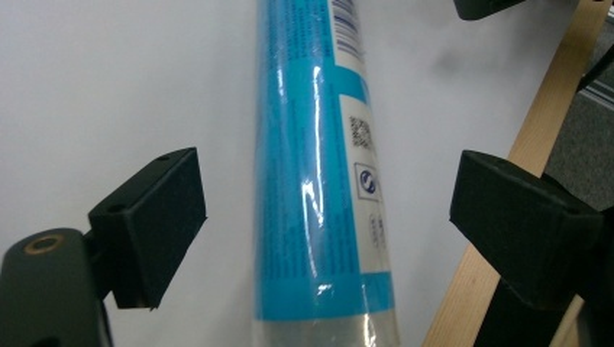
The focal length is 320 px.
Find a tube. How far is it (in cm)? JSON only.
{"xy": [312, 180], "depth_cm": 12.5}
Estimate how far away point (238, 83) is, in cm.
20.0
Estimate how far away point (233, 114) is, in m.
0.191
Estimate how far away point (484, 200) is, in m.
0.087
